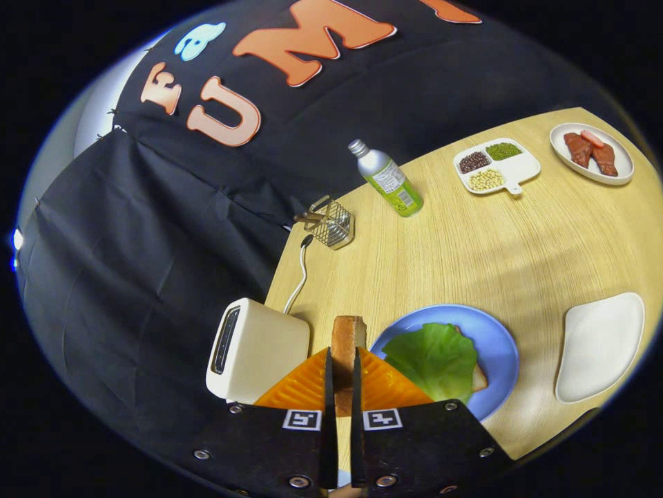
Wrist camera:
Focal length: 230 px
Is it more than 12 centimetres from the camera to the pale wooden table near column 503, row 256? yes
What's the straight distance from the spot at column 422, row 364 over to the pale wooden table near column 503, row 256? It comes to 19.7 centimetres.
depth of the green leaf near column 435, row 360 relative to the blue plate near column 500, row 346, how much more That's about 3.7 centimetres.
In this image, is the toaster near column 255, row 349 over 50 centimetres away from the camera? no
